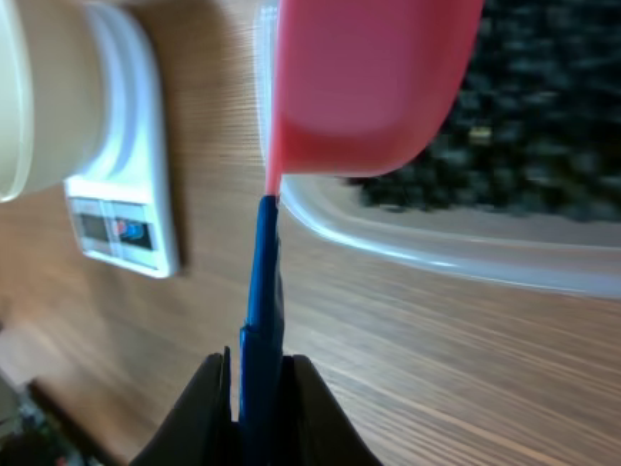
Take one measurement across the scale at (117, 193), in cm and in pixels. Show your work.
Real size ≈ 21.6 cm
Opposite edges: (98, 3), (126, 268)
Apparent size = √((126 − 98)² + (268 − 3)²) = 266 px
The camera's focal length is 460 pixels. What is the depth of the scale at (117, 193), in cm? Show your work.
Distance = focal length × real size ÷ apparent size = 460 × 21.6 ÷ 266 = 37.4 cm
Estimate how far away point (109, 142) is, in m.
0.344
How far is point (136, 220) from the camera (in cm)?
37.4
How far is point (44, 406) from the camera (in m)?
0.698
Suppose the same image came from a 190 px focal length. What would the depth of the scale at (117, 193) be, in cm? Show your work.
Distance = focal length × real size ÷ apparent size = 190 × 21.6 ÷ 266 = 15.4 cm
